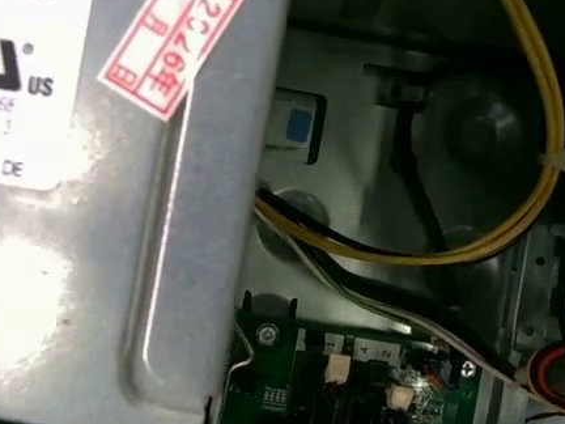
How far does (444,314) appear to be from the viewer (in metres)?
0.186

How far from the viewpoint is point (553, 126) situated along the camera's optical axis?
0.402 ft

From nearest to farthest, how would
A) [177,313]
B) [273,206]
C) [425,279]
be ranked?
1. [177,313]
2. [273,206]
3. [425,279]

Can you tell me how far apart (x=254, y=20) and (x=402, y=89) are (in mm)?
165

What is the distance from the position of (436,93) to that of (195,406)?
0.185m

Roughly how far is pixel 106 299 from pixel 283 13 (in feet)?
0.093

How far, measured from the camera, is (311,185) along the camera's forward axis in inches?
7.83

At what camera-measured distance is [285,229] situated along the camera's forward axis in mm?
169

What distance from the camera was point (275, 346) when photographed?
185 mm

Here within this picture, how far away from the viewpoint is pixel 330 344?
0.609 ft

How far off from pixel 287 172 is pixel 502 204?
0.084m

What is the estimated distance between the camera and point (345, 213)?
0.652 ft

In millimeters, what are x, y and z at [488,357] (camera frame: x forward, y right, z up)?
(179, 70, -50)

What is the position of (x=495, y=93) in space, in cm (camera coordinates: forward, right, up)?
(20.6, 8.2, 4.6)

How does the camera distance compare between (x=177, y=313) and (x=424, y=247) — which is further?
(x=424, y=247)

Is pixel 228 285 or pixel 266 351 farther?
pixel 266 351

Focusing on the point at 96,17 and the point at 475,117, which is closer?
the point at 96,17

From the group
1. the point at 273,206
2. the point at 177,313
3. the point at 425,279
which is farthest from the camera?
the point at 425,279

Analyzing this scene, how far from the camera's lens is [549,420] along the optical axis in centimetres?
20.4

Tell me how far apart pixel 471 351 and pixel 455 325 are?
10 mm

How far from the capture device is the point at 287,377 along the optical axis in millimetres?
184

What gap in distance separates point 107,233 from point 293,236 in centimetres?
12.7

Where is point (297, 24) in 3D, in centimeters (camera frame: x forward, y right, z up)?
(20.1, 0.6, 7.2)
